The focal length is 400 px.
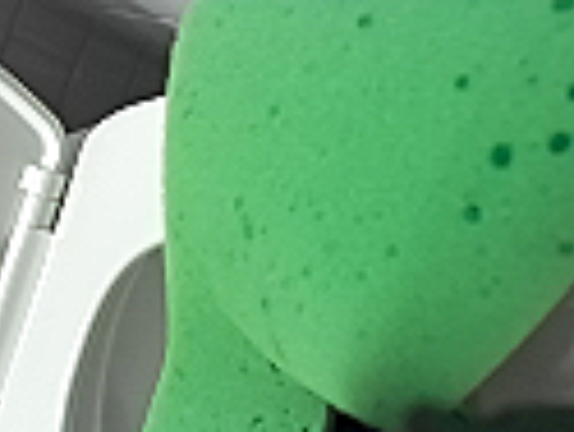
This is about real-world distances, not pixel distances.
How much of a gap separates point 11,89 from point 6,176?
6.4 centimetres

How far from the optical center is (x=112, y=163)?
27.7 centimetres

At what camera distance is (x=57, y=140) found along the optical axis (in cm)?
30.1

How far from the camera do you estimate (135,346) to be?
1.046ft

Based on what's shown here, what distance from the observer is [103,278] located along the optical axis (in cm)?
27.4

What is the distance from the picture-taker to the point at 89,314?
277 mm

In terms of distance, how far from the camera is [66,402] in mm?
281

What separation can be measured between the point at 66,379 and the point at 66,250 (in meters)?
0.090

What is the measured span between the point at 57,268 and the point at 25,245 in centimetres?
2.9

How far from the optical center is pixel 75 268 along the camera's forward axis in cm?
28.6

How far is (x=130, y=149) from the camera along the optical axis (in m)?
0.270

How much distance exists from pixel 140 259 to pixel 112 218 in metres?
0.035

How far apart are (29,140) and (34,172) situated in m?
0.024

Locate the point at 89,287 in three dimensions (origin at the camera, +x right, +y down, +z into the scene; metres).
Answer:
(-0.136, 0.049, 0.279)

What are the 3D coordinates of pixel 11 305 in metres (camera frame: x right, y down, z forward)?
(-0.201, 0.066, 0.296)

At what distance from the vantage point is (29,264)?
297mm

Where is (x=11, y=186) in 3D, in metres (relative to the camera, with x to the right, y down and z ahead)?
(-0.203, -0.022, 0.300)

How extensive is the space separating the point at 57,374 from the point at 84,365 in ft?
0.060
